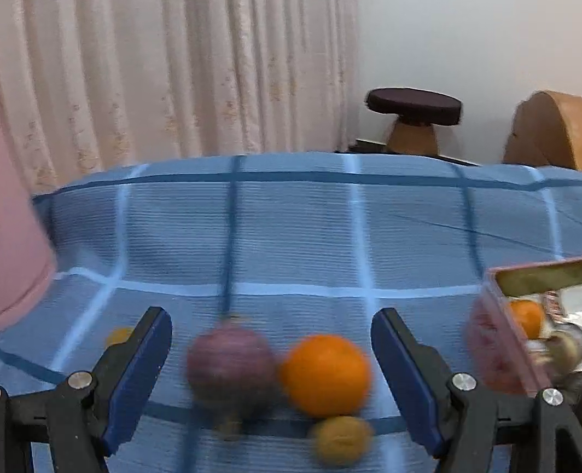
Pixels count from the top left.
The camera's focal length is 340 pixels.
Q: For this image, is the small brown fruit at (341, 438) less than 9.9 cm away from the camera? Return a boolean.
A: false
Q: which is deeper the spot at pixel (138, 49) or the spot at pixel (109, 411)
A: the spot at pixel (138, 49)
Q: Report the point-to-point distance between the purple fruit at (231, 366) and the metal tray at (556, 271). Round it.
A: about 23 cm
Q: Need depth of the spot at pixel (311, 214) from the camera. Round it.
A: about 28 cm
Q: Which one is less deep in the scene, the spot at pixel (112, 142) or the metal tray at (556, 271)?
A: the metal tray at (556, 271)
